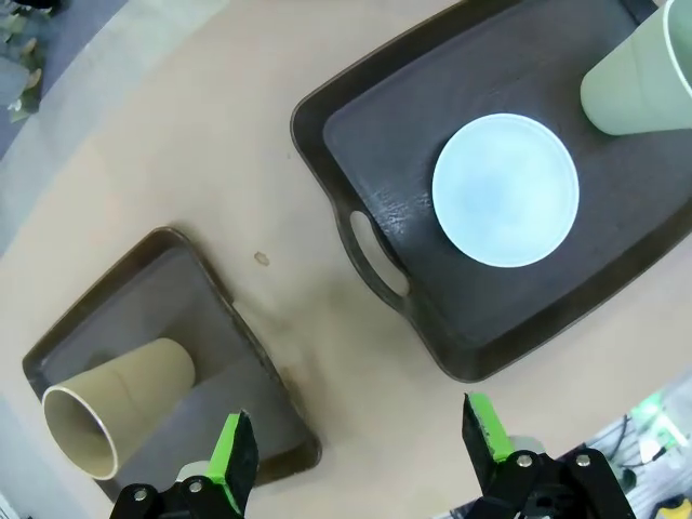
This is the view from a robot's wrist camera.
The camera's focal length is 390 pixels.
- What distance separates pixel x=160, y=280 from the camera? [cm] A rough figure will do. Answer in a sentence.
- The camera sees pixel x=160, y=280 at a depth of 36 centimetres.
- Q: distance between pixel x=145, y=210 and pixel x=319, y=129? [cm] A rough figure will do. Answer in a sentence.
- distance from pixel x=145, y=210 to pixel x=319, y=129 is roughly 19 centimetres
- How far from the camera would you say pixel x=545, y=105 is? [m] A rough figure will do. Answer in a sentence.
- From where the picture was taken, pixel x=545, y=105 is about 0.30 metres away.
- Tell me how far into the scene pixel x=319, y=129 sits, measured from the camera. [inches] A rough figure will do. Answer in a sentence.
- The distance from the camera to pixel x=319, y=129 is 13 inches.
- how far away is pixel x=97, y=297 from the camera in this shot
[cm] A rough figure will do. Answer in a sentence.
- Measured from the camera, pixel x=97, y=297 is 37 centimetres away.
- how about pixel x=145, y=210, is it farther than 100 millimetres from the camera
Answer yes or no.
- yes
